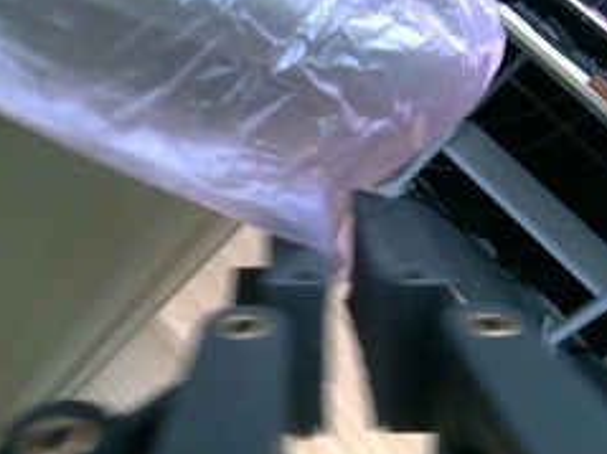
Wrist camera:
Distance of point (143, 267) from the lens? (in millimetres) Somewhere near 143 mm.
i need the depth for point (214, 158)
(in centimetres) Looks like 8.5 cm.
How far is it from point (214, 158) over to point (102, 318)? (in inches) Just about 3.6 in.
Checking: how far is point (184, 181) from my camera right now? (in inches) The depth is 4.0 in.
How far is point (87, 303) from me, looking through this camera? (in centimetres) It's about 14.5 cm away.
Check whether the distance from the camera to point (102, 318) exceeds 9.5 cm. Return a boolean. true
